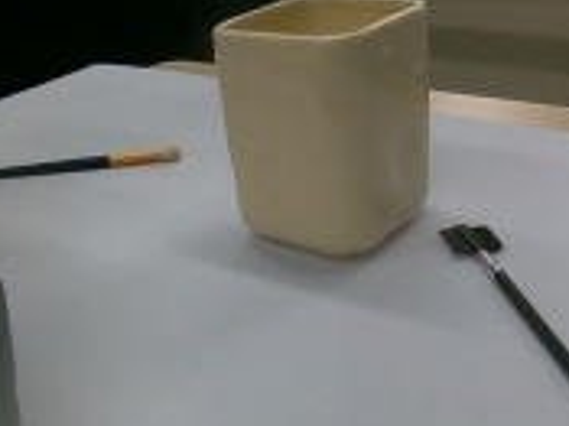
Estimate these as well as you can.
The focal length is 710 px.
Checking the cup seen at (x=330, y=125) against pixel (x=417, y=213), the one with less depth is the cup seen at (x=330, y=125).
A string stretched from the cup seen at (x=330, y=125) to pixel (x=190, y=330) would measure 11.0 centimeters.
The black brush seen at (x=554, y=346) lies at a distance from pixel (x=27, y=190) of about 34.9 centimeters.
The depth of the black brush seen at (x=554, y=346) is 27.0 centimeters.
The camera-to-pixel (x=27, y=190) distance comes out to 47.3 centimeters.
